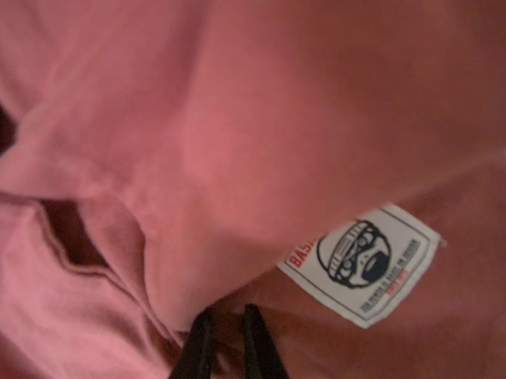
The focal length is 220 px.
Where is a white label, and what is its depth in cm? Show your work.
Location: (361, 265)
Edge pixels: (321, 303), (404, 210)
Apparent size = √((404 - 321)² + (303 - 210)²) = 125 px
Real size ≈ 4.4 cm
Depth = focal length · real size / apparent size = 220 · 4.4 / 125 = 7.7 cm
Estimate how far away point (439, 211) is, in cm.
7.9
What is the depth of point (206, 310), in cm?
8.8
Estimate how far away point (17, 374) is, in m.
0.10
